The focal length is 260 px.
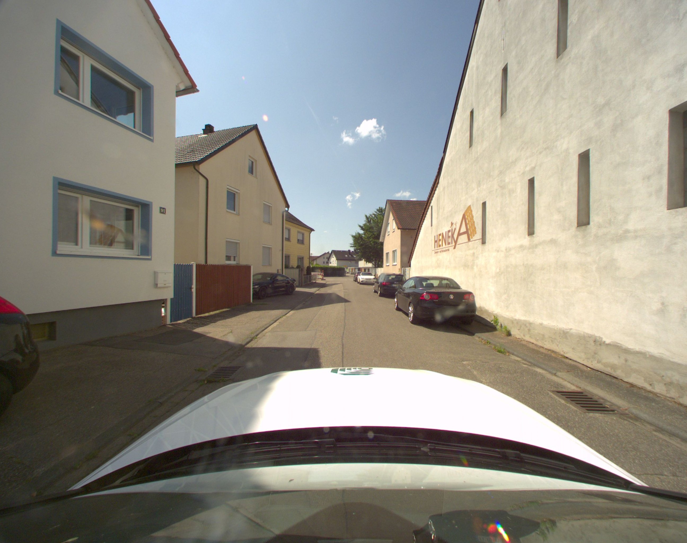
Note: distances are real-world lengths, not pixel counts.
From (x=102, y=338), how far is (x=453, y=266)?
10.3m

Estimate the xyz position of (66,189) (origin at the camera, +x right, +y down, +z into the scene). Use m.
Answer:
(-5.50, -1.55, 5.02)

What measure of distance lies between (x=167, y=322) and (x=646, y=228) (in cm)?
974

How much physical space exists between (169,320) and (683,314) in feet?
31.9

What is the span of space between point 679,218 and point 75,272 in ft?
30.8

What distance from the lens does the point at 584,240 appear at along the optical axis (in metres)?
4.32

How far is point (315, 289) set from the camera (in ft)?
70.7

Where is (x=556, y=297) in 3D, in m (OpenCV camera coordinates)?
(3.93, 0.50, 4.84)

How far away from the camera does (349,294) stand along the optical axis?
54.5ft

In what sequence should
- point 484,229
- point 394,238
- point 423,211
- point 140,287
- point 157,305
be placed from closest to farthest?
point 140,287
point 157,305
point 484,229
point 423,211
point 394,238

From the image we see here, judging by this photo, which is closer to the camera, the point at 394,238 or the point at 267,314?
the point at 267,314

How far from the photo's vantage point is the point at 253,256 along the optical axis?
16.4 meters

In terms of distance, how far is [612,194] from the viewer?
388 centimetres

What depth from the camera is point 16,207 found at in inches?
165

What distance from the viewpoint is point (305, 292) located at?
17959 mm

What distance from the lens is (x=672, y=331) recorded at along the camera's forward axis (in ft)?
10.3

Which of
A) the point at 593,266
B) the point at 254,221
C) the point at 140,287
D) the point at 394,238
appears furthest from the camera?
the point at 394,238

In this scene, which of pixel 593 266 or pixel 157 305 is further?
pixel 157 305

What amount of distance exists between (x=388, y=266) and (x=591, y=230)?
2258 cm

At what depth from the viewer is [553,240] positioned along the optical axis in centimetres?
497

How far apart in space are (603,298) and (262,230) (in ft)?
54.9

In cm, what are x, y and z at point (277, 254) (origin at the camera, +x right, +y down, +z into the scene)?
(-522, -114, 1904)

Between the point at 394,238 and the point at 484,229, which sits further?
the point at 394,238
